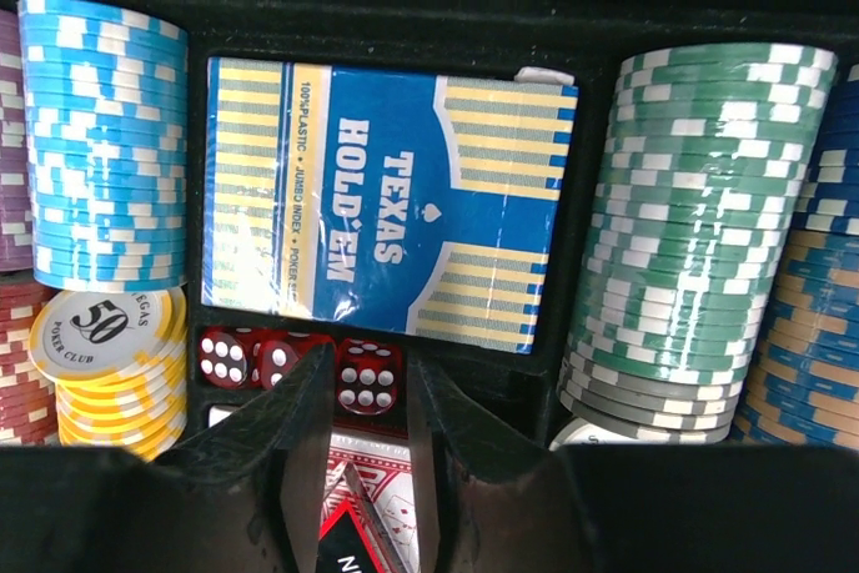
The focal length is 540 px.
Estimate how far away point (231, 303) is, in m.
0.15
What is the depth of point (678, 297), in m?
0.11
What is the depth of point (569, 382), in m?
0.13
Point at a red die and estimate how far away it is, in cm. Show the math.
Position in the image: (368, 361)
Edges: (368, 415), (370, 342)
Span in pixels = √((370 − 368)² + (415 − 342)²) = 73 px
Real span ≈ 2.0 cm
Depth = focal length × real span / span in pixels = 540 × 2.0 / 73 = 14.8 cm
